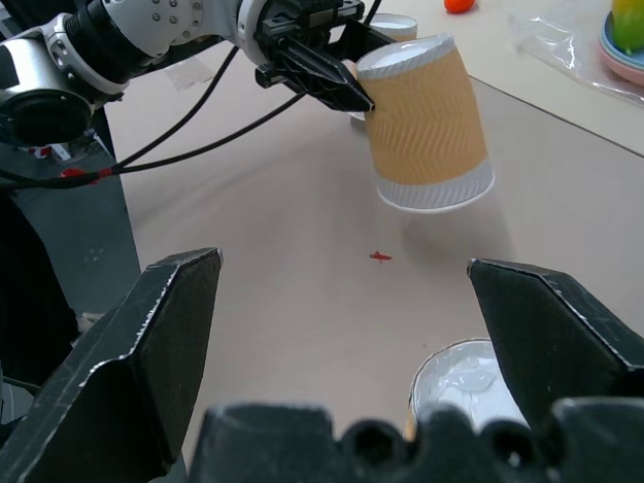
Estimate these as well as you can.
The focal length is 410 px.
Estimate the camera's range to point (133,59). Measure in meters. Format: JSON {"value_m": 0.308}
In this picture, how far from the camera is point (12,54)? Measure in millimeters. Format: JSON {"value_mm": 297}
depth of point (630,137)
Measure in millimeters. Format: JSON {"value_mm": 340}
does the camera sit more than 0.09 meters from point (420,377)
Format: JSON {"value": true}
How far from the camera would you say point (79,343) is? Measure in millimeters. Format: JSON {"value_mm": 61}
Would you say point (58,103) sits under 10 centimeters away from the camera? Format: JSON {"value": false}
